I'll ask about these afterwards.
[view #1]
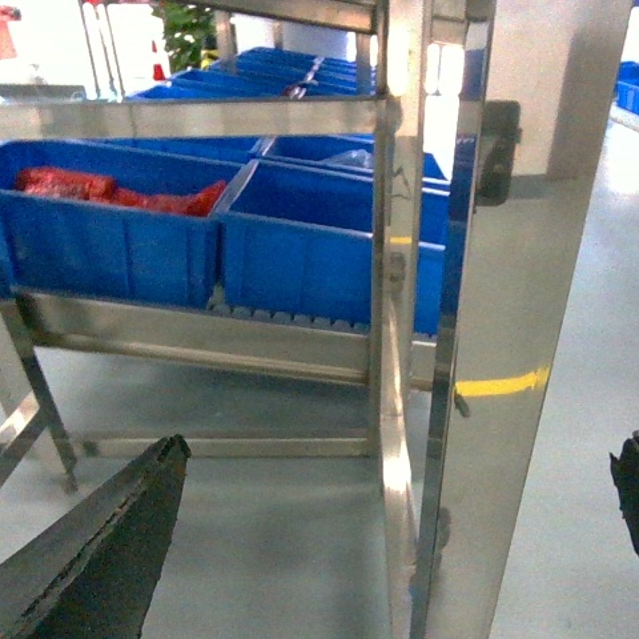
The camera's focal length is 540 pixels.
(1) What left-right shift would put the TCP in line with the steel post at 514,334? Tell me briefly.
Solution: 1.8 in to the right, more or less.
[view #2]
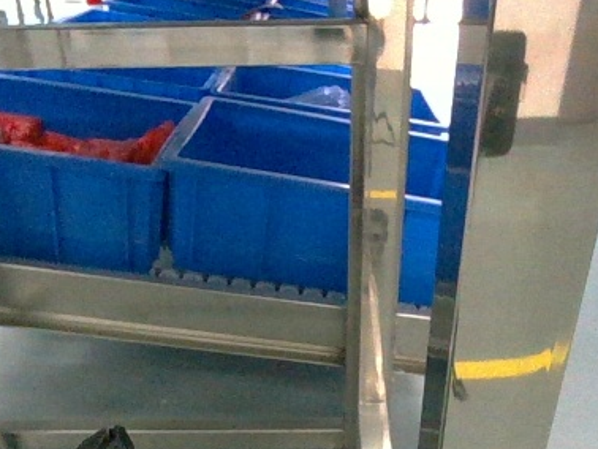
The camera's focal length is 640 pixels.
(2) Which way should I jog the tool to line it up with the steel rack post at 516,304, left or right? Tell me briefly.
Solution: The steel rack post at 516,304? right.
